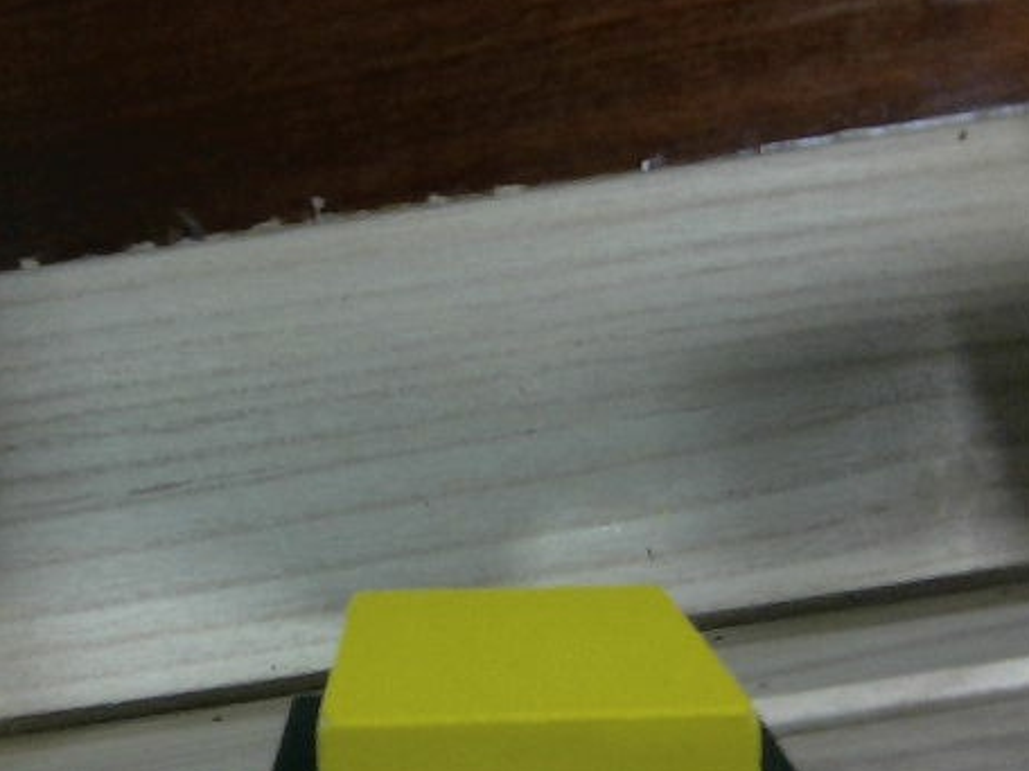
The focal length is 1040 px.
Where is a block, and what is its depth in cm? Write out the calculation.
Position in the image: (547, 751)
Edges: (319, 749), (759, 749)
Size in pixels = 759 - 319 = 440 px
Actual size: about 5.4 cm
Depth = focal length * actual size / size in pixels = 1040 * 5.4 / 440 = 12.8 cm
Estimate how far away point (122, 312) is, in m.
0.250
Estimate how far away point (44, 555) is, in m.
0.258
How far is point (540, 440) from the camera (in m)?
0.253
